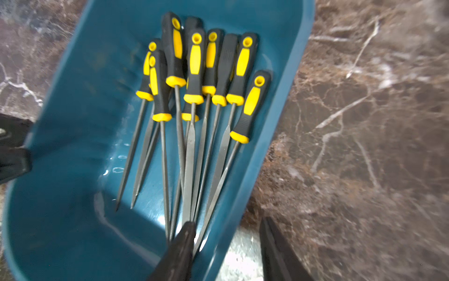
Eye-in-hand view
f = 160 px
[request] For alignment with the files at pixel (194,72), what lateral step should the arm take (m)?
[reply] left 0.030
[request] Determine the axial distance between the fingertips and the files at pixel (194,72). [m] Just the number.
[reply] 0.085
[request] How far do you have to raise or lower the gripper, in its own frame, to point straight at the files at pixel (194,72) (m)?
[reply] up 0.076
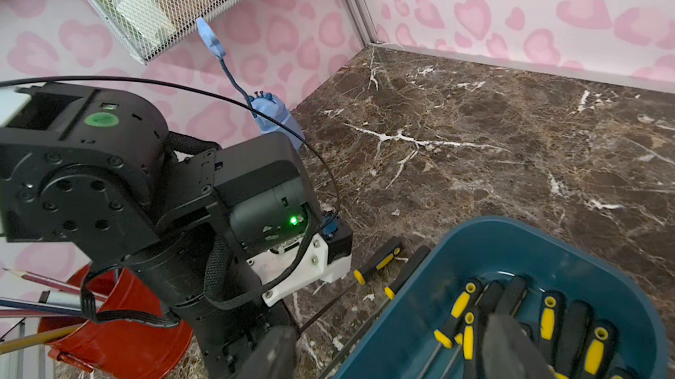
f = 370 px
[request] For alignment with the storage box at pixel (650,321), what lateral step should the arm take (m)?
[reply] right 0.164
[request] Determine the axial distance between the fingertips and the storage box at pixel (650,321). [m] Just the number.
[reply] 0.099
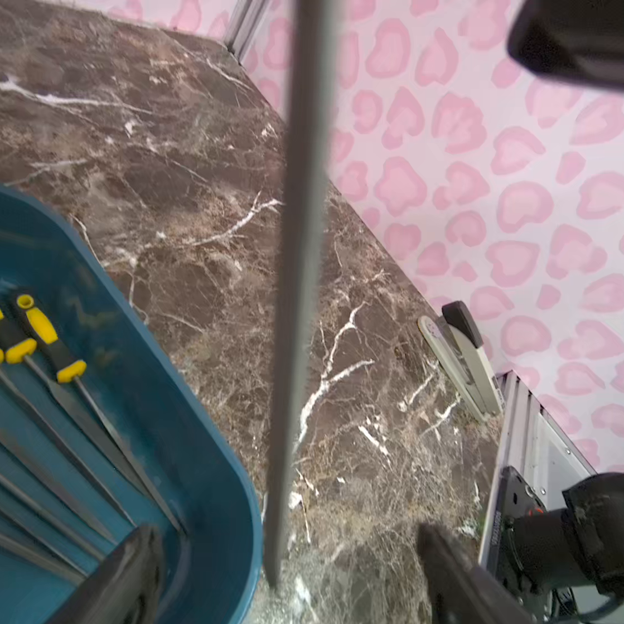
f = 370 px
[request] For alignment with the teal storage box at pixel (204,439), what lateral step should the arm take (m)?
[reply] left 0.046
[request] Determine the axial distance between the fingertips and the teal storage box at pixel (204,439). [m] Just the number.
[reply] 0.097
